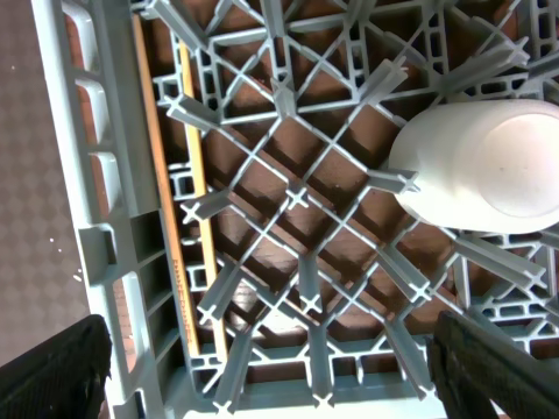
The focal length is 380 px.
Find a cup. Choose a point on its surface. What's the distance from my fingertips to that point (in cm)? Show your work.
Where the fingertips would meet: at (262, 346), depth ≈ 9.5 cm
Cup: at (494, 164), depth ≈ 15.8 cm
Ahead = object depth - fingertip depth = 15.8 - 9.5 = 6.3 cm
Right of the fingertips ≈ 9.7 cm
Down from the fingertips ≈ -5.3 cm
Straight-line distance = sqrt(ahead^2 + right^2 + down^2) = sqrt(6.3^2 + 9.7^2 + (-5.3)^2) = 12.7 cm
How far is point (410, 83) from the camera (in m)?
0.250
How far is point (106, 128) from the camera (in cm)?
21.7
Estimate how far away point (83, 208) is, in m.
0.186
